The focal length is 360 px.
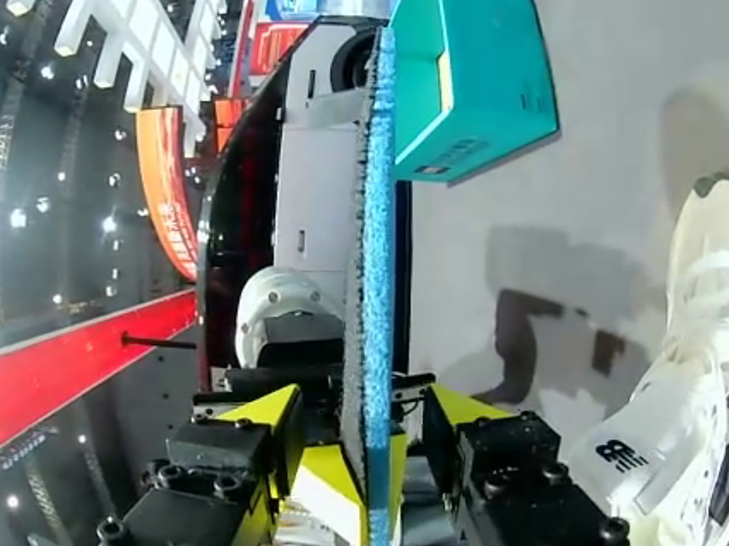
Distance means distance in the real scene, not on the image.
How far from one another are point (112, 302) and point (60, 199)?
83.48 inches

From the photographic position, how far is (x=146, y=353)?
5.844 meters

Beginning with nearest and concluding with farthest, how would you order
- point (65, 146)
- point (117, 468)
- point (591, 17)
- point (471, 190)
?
point (591, 17) < point (471, 190) < point (65, 146) < point (117, 468)

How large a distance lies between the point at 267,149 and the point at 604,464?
9.151 ft

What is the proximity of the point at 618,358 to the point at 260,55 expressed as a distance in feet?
23.361

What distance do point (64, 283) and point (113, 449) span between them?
3.492 m

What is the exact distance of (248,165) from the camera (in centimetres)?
255.4

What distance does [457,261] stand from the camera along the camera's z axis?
2.212 feet

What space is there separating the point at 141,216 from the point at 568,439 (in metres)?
7.193

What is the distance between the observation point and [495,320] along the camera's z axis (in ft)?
1.729

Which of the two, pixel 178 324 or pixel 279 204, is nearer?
pixel 279 204

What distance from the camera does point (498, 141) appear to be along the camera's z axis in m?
0.419

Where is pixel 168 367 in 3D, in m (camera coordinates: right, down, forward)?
(-3.667, 1.801, 5.957)

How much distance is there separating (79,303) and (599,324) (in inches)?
264.56

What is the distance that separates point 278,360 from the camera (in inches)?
7.96

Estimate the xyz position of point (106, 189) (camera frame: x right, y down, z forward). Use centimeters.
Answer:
(-457.6, -143.5, 514.0)

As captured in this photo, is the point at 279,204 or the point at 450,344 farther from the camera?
the point at 279,204

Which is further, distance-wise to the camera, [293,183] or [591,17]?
[293,183]

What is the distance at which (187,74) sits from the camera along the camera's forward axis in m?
5.861

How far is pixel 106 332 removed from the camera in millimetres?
5136

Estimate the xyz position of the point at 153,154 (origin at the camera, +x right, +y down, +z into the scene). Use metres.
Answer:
(-3.730, -2.043, 5.374)

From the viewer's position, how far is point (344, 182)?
2.584 m

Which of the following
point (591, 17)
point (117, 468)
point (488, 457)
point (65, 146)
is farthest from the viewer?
point (117, 468)
